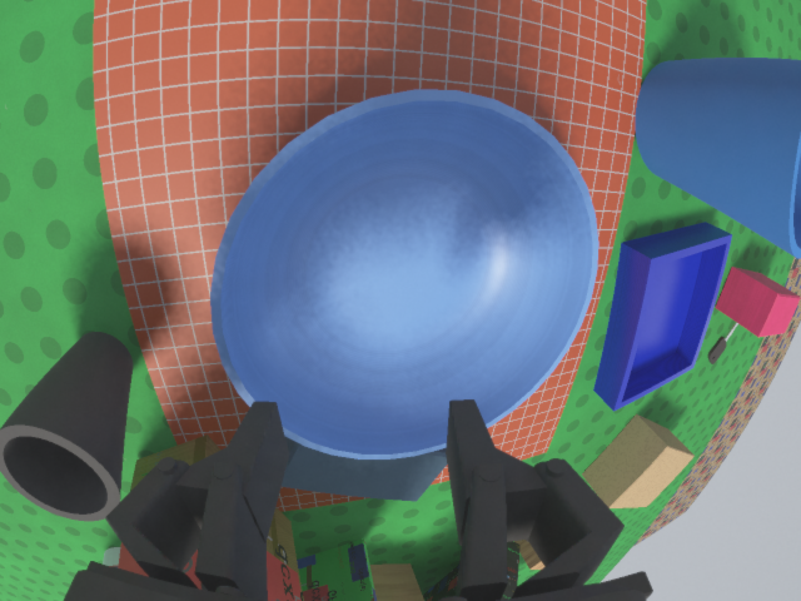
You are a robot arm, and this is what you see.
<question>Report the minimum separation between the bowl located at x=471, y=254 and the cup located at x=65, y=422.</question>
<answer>Approximately 0.043 meters.</answer>
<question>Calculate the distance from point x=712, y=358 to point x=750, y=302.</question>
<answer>Approximately 0.088 meters.</answer>
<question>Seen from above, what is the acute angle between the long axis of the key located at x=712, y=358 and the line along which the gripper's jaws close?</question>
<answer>Approximately 49 deg.</answer>
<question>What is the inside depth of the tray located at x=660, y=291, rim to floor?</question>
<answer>Approximately 0.017 meters.</answer>
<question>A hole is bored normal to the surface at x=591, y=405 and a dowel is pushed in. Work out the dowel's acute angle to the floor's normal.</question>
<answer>Approximately 0 deg.</answer>
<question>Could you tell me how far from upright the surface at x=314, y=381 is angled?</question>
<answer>Approximately 42 deg.</answer>
